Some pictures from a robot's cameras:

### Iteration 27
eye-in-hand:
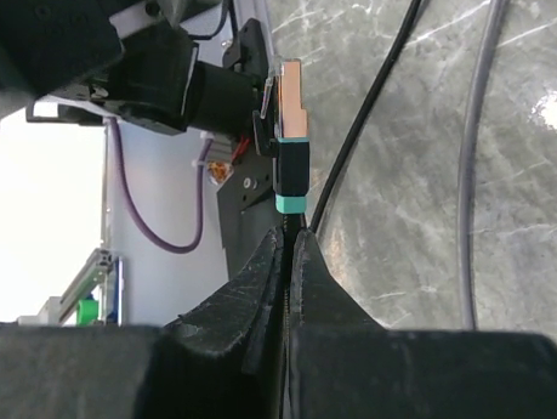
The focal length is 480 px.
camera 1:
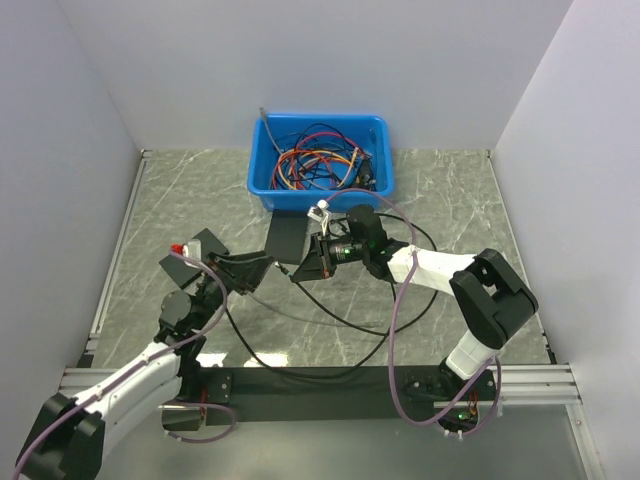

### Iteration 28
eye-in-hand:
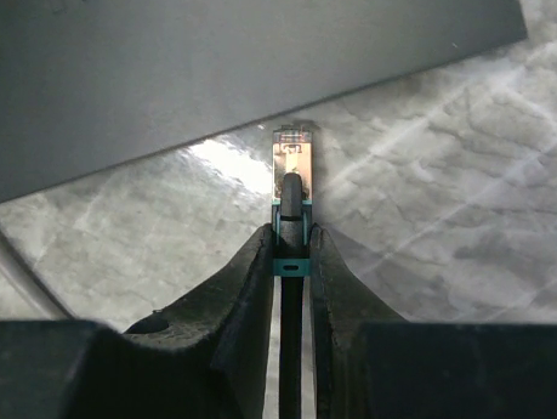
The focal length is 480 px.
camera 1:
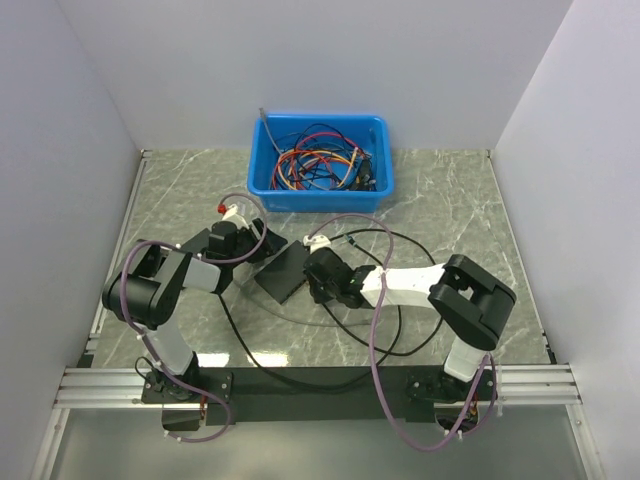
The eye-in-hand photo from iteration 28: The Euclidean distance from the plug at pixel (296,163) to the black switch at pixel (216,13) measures 0.047 m.
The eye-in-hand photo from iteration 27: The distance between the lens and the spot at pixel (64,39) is 0.180 m.
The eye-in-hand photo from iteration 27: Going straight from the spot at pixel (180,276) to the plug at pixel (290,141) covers 0.475 m.
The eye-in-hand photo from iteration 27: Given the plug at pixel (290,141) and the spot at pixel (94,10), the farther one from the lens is the spot at pixel (94,10).
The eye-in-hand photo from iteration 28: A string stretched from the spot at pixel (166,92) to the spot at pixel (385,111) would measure 0.063 m.
